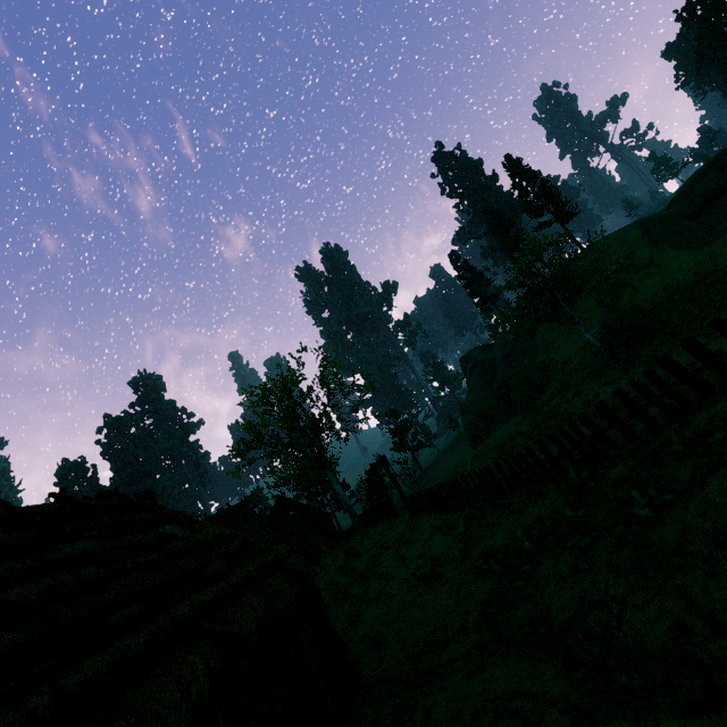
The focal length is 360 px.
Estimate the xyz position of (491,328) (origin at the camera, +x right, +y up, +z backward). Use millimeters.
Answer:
(24609, 6672, -70000)

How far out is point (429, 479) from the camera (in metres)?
46.2

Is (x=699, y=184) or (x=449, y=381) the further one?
(x=449, y=381)

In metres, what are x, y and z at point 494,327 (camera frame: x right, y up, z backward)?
(25.33, 6.91, -70.19)

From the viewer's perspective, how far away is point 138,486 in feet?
246

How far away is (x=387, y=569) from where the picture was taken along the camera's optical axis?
657 inches

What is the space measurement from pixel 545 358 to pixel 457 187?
154ft

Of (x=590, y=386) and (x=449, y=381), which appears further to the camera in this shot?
(x=449, y=381)

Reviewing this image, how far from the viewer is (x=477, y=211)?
241 feet

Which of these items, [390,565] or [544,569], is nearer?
[544,569]

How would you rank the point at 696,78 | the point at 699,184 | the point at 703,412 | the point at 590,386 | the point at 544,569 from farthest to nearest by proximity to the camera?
the point at 696,78 → the point at 699,184 → the point at 590,386 → the point at 544,569 → the point at 703,412

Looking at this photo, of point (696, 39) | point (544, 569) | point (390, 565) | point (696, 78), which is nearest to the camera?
point (544, 569)

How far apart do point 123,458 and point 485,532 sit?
85.6 m

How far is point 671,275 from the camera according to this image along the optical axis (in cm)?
3106

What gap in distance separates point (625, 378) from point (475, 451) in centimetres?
1941

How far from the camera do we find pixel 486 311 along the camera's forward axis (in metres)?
60.0

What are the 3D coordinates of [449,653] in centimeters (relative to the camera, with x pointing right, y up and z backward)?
(211, -714, -894)

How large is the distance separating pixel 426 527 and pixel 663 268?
32.1 m

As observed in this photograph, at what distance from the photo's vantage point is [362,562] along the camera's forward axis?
1956 cm

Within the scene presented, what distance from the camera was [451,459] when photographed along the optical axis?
49.4m

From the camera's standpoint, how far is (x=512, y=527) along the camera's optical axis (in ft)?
36.5

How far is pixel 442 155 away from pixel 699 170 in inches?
2059

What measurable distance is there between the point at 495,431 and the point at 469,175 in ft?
178
